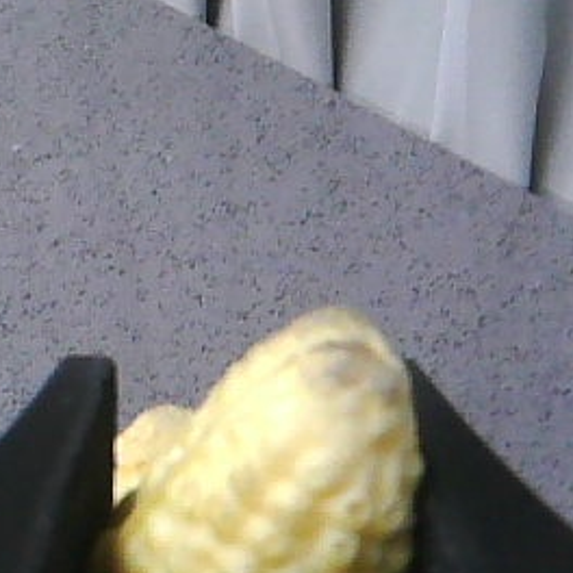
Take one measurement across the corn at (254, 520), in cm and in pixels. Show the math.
Physical size ≈ 2.3 cm
Endpoints: (118, 505), (409, 538)
Apparent size = sqrt((409 - 118)^2 + (538 - 505)^2) = 293 px
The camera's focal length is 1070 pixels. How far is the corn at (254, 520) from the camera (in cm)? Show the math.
Depth = focal length * physical size / apparent size = 1070 * 2.3 / 293 = 8.4 cm
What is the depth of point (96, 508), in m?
0.089
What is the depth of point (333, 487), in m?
0.081
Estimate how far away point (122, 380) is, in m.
0.451
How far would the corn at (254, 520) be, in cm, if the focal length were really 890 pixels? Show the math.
Depth = focal length * physical size / apparent size = 890 * 2.3 / 293 = 7.0 cm
